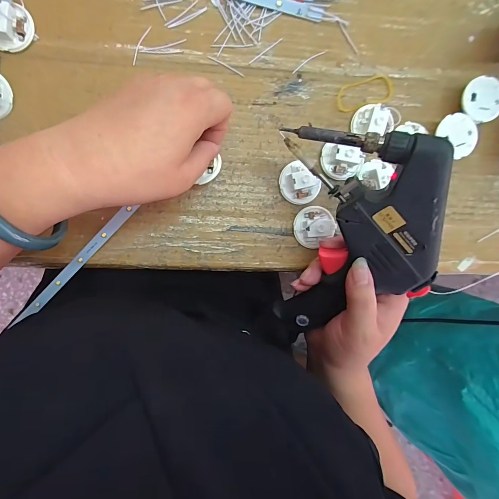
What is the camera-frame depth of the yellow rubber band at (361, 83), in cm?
27.4
